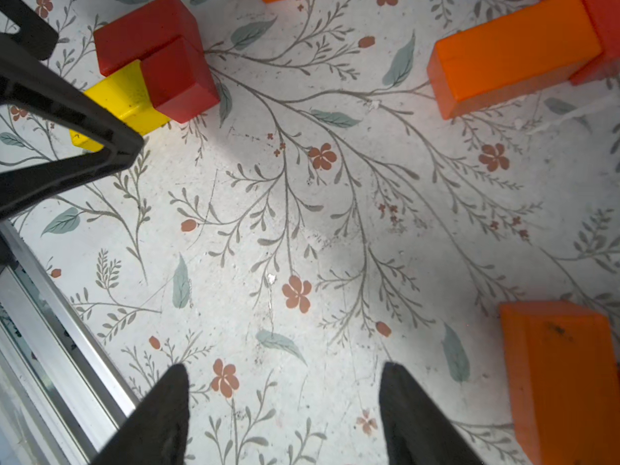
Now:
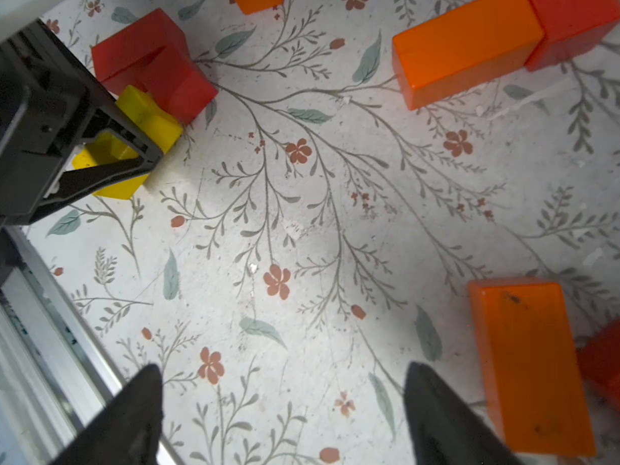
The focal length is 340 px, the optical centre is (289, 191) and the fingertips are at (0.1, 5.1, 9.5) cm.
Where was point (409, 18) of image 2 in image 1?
[446, 19]
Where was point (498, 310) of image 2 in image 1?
[540, 339]
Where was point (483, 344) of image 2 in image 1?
[517, 370]
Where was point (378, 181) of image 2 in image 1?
[408, 193]
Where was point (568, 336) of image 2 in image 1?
[613, 370]
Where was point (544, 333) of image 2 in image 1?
[588, 366]
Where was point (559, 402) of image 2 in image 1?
[601, 437]
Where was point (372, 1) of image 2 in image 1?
out of view
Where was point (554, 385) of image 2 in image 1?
[596, 420]
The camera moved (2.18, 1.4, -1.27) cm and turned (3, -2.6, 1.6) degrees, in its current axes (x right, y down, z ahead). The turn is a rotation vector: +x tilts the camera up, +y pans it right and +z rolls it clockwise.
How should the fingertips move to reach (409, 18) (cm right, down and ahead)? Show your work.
Match in image 1: (446, 19)
Lens distortion: small
With the camera's turn undone = (446, 19) rotated by (-3, 2.6, -1.6) degrees = (456, 33)
Parallax in x = 456 − 409 = 47 px
Pixels from centre = 456 − 289 = 167 px
Depth = (focal length × move right − pixels from centre × move ahead) ÷ parallax = (340 × 2.18 − 167 × (-1.27)) ÷ 47 = (741.2 − (-212.09)) ÷ 47 = 953.29 ÷ 47 = 20.3 cm
Right of the camera ≈ 7.2 cm
Down from the camera ≈ -9.7 cm
From the fingertips = (right, down, depth) − fingertips = (7.2, -9.7, 20.3) − (0.1, 5.1, 9.5) = (7.1, -14.8, 10.8) cm
If I closed now, would that point be between the fingertips? no
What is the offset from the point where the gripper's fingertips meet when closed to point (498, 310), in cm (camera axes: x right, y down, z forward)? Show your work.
Match in image 1: (540, 339)
Lens distortion: small
With the camera's turn undone = (540, 339) rotated by (-3, 2.6, -1.6) degrees = (576, 359)
Parallax in x = 576 − 498 = 78 px
Pixels from centre = 576 − 289 = 287 px
Depth = (focal length × move right − pixels from centre × move ahead) ÷ parallax = (340 × 2.18 − 287 × (-1.27)) ÷ 78 = (741.2 − (-364.49)) ÷ 78 = 1105.69 ÷ 78 = 14.2 cm
Right of the camera ≈ 8.8 cm
Down from the camera ≈ 4.6 cm
From the fingertips = (right, down, depth) − fingertips = (8.8, 4.6, 14.2) − (0.1, 5.1, 9.5) = (8.7, -0.5, 4.7) cm
If I closed now, would that point be between the fingertips? no
